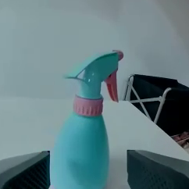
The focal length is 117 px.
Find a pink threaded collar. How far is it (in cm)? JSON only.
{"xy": [89, 106], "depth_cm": 11.1}
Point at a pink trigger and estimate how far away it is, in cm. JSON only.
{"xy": [112, 87], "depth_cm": 14.6}
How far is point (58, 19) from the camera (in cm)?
92.2
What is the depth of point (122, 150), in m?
0.247
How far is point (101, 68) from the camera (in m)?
0.113
